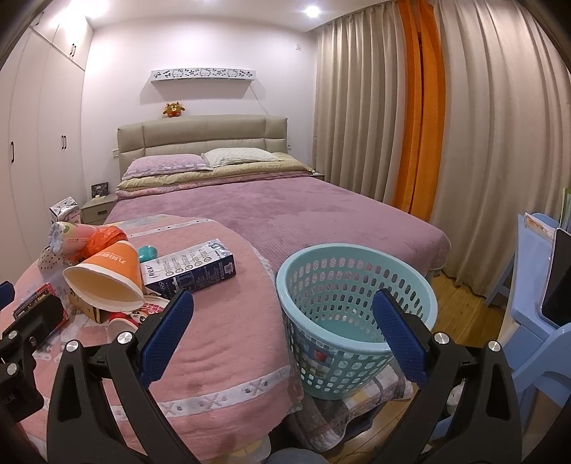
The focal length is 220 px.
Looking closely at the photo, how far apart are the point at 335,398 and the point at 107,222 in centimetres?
130.9

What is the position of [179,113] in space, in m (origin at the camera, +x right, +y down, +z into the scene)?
(-1.086, -1.214, 1.822)

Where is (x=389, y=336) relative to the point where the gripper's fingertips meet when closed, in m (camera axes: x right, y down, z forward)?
(0.047, 0.012, -0.044)

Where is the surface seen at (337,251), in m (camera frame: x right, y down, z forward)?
(0.103, 0.038, 0.430)

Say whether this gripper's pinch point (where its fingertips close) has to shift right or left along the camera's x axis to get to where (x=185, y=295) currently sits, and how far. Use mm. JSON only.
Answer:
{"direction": "left", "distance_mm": 50}

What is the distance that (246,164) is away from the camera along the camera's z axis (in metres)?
1.755

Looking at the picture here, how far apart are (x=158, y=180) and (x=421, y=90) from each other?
219.3 centimetres

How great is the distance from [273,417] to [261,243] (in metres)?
0.643

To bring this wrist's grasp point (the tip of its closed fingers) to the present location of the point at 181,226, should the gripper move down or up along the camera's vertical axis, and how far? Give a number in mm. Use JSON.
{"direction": "up", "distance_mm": 49}

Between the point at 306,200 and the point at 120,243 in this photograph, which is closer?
the point at 120,243

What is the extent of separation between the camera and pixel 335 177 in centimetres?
244.8

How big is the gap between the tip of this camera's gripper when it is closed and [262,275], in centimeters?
18.9

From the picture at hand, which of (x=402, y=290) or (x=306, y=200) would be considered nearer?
(x=402, y=290)

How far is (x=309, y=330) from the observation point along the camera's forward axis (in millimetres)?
232

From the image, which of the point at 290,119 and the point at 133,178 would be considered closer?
the point at 133,178

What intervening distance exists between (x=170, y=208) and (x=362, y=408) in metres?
1.226

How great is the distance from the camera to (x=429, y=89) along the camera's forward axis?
3.955 ft

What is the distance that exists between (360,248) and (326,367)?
9.57 inches

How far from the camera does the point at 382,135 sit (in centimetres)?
179.2

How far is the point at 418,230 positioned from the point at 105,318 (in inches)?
46.86

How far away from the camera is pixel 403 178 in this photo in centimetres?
168.5

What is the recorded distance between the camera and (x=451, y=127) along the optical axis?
114.2 cm

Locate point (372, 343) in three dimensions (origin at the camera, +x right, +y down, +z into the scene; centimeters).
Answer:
(9.9, 12.7, 21.4)

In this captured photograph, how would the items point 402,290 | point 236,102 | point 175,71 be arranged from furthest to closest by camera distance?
1. point 236,102
2. point 175,71
3. point 402,290

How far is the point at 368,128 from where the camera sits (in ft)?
5.981

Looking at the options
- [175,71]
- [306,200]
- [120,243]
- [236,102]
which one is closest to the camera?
[120,243]

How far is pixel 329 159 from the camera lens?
2.474 m
